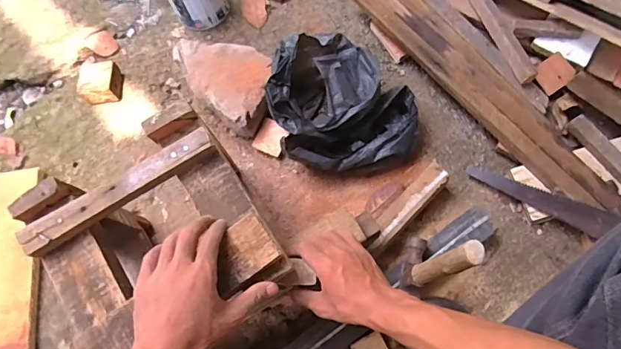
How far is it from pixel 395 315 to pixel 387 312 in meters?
0.013

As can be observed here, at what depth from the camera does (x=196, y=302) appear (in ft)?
1.377

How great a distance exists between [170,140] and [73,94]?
46.4cm

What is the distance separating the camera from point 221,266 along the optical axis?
479mm

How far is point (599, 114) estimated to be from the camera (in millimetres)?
752

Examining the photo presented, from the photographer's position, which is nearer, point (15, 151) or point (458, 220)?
point (458, 220)

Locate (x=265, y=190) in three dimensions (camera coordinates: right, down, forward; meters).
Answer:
(-0.079, 0.029, 0.780)

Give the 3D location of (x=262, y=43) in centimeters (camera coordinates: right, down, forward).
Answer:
(-9.5, -26.0, 89.0)

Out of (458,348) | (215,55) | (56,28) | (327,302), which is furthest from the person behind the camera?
(56,28)

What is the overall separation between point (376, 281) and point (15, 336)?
60.0 centimetres

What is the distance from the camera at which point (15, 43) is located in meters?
0.952

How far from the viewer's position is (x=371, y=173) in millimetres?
770

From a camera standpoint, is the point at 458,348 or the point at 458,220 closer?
the point at 458,348

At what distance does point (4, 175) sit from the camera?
81.4 cm

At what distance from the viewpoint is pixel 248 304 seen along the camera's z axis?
1.494 feet

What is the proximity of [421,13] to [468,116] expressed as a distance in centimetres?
21.5

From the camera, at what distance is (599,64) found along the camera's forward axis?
0.794 meters

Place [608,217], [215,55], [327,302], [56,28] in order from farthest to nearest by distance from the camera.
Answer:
[56,28]
[215,55]
[608,217]
[327,302]

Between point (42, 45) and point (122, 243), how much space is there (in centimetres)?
52.4

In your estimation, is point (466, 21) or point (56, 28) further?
point (56, 28)

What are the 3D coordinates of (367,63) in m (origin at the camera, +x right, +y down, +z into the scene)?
(0.097, -0.186, 0.739)

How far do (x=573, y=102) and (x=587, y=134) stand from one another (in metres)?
0.072

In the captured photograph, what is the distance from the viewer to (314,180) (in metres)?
0.788
